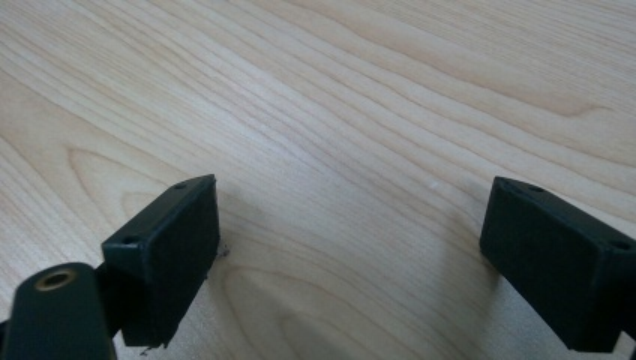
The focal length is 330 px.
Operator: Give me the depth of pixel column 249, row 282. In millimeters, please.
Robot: Approx. 97 mm.
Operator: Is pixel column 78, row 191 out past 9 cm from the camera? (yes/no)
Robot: Yes.
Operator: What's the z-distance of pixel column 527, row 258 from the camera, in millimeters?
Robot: Approx. 73 mm.
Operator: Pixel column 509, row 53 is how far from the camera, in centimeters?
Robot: Approx. 13.9 cm.
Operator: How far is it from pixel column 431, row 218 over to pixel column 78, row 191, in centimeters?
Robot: Approx. 11.9 cm.
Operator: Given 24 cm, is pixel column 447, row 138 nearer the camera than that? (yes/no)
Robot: Yes.
